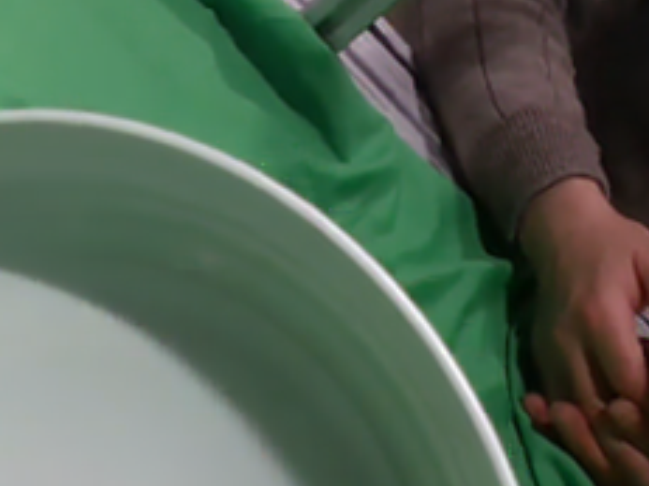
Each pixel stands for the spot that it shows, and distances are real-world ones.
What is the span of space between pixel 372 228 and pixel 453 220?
0.082m

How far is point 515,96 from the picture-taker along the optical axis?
0.808 m

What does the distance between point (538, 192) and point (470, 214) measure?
0.176 ft

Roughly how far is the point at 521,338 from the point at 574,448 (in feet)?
0.298

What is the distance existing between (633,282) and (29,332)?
51.8cm

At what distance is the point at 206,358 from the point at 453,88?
24.56 inches

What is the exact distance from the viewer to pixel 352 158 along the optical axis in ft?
2.433

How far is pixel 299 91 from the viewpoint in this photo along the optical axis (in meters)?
0.724

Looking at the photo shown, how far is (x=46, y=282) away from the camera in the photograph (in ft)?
0.777

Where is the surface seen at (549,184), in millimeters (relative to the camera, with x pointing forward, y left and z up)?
(767, -135, 35)

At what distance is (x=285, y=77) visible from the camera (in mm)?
721

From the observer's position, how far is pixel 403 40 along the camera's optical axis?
890 mm

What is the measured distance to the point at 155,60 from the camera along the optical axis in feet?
2.193

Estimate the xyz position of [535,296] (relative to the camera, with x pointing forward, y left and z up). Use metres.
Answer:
(0.776, -0.129, -0.033)

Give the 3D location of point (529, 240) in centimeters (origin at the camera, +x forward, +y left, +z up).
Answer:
(77.4, -12.5, 0.2)

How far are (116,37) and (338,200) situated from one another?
5.96 inches

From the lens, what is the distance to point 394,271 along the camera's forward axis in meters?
0.720

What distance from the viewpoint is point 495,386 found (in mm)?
725
